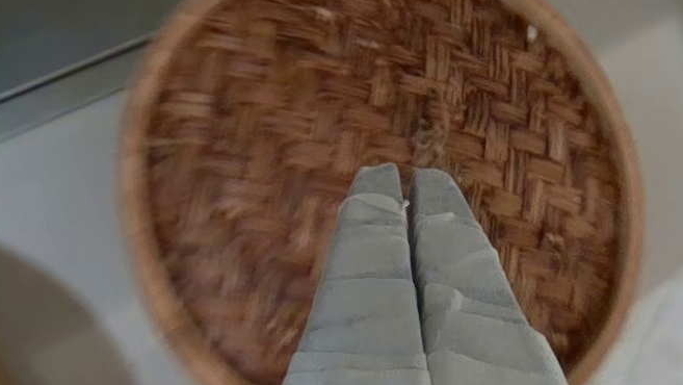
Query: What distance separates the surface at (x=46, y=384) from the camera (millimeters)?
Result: 369 millimeters, roughly.
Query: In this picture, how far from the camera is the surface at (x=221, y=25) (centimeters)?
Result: Close to 34.3 centimeters.
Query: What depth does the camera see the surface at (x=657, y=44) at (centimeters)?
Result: Approximately 56.0 centimeters.
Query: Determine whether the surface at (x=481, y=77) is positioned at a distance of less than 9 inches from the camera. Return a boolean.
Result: False
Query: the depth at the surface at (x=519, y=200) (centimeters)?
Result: Roughly 37.5 centimeters.
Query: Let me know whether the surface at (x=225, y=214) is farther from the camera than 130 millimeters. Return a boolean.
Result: True
